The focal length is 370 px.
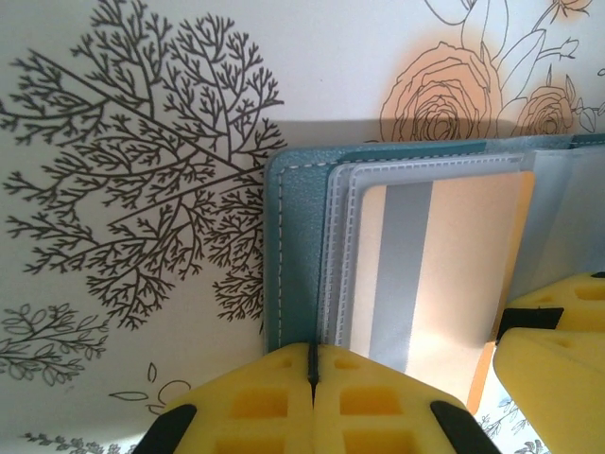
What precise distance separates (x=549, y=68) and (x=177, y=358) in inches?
4.90

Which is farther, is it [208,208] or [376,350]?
[376,350]

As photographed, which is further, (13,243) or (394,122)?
(394,122)

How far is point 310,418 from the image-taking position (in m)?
0.060

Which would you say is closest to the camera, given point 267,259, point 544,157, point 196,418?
point 196,418

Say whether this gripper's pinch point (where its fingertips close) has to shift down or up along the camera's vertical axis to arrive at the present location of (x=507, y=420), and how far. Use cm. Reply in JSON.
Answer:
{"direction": "down", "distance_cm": 5.4}

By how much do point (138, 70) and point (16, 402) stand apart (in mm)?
66

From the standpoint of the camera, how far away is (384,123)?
0.279 feet

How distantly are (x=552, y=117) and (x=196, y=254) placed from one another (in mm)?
111

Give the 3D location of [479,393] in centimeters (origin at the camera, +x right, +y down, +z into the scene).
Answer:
(5.9, 5.6, 12.3)

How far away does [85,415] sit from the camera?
0.076m

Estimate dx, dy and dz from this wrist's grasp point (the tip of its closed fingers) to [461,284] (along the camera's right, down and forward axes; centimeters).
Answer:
(4.1, -1.9, 0.7)

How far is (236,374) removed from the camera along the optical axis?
0.075 m

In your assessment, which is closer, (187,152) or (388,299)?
(187,152)

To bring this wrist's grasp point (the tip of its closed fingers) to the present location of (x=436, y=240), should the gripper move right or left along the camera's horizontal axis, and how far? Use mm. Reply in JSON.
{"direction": "right", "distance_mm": 31}

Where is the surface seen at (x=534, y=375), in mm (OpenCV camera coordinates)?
(60, 39, 95)

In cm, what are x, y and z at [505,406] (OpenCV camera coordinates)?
(8.8, 7.9, 16.0)

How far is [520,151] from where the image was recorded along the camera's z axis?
0.328 ft

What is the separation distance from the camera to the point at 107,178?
0.064 metres

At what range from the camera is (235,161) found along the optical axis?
0.073m

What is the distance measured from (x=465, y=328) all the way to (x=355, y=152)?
6.6 cm

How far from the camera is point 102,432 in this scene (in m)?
0.079

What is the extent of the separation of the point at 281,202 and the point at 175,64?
0.032 metres

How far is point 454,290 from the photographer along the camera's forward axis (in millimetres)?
101

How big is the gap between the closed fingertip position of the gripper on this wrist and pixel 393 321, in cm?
2.3

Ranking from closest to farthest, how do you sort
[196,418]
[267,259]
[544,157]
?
[196,418]
[267,259]
[544,157]
